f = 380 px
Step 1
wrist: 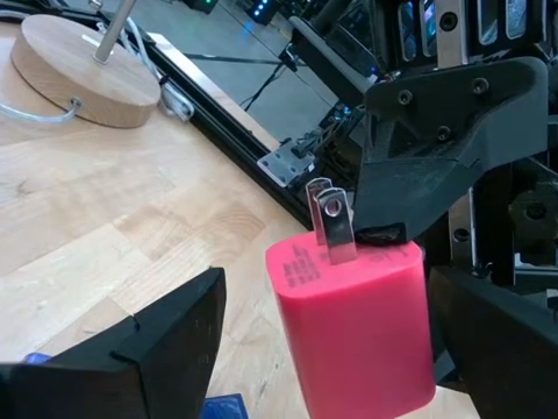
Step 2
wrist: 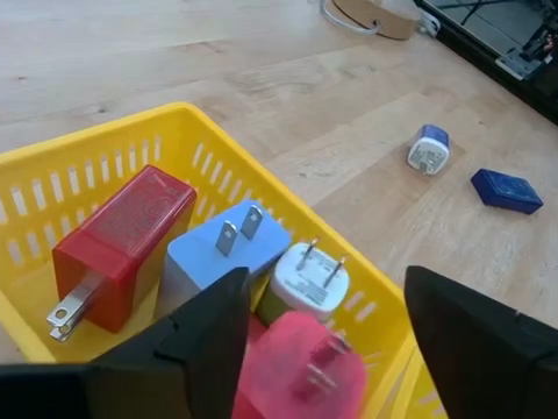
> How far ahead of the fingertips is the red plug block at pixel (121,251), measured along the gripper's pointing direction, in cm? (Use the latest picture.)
2.6 cm along the approach axis.
